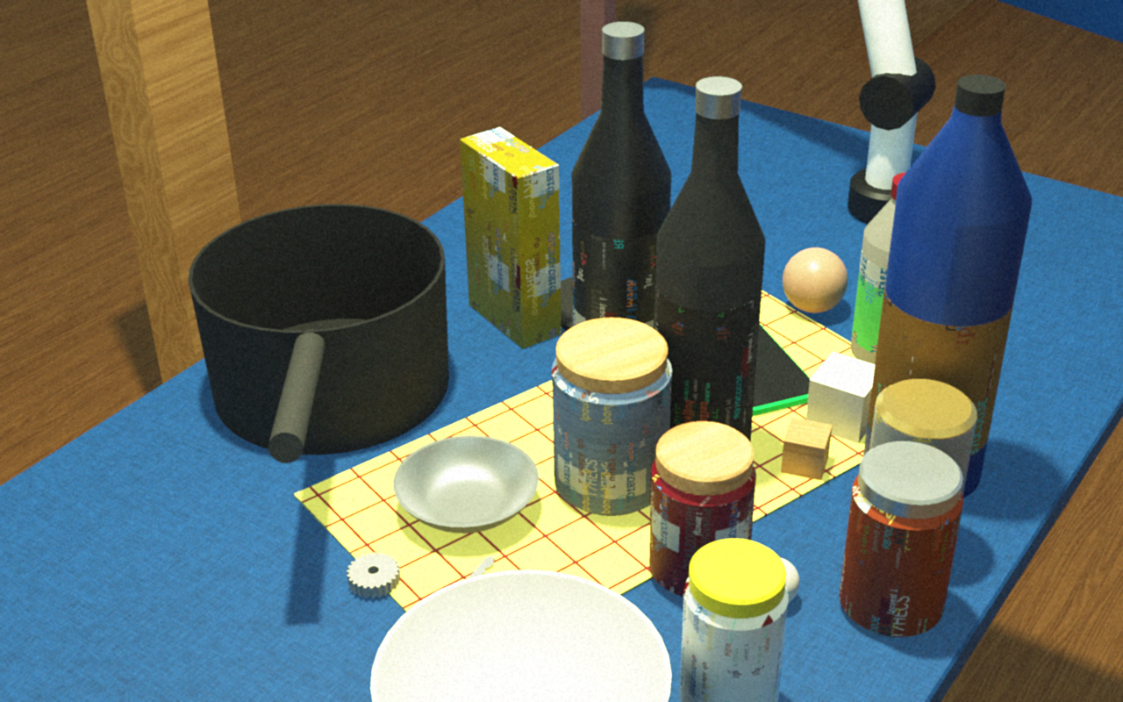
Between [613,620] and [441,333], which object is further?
[441,333]

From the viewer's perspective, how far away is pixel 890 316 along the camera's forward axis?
1.015 metres

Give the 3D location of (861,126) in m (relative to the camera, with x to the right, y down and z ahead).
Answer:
(0.771, -0.575, 3.745)

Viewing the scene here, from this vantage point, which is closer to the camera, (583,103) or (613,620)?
(613,620)

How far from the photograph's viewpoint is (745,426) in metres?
1.087

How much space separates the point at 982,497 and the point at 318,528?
48.8 cm

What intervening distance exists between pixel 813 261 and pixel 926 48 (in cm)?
313.0

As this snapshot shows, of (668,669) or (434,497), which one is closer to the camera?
(668,669)

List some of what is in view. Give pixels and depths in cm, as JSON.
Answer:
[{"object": "jar", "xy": [609, 413], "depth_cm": 100.5}, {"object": "bottle", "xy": [711, 274], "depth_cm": 99.7}]

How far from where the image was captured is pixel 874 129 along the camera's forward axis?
1393mm

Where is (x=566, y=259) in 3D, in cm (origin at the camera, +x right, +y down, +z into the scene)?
(0.5, -8.7, 137.9)

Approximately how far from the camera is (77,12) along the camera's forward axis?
14.748 feet

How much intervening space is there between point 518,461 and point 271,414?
19.5 centimetres

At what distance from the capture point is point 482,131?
375.1 centimetres

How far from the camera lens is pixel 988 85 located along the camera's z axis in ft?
3.057

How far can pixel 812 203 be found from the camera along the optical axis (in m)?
1.467

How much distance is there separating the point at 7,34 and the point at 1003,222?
401.2 centimetres

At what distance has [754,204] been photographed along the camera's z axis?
1465mm
